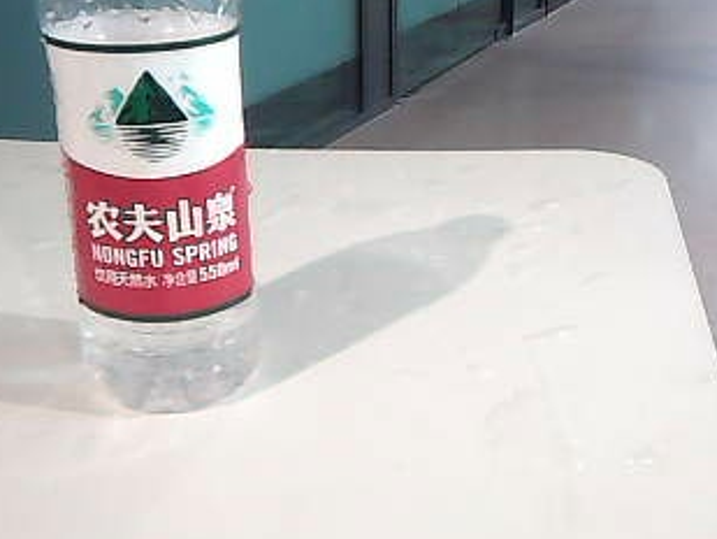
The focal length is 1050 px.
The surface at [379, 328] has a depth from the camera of 43 cm.
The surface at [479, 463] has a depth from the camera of 34 cm.
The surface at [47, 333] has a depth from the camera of 43 cm.
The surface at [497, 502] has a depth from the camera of 32 cm.
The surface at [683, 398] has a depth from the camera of 37 cm.
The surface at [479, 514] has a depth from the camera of 31 cm.
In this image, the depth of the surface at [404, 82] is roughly 380 cm.
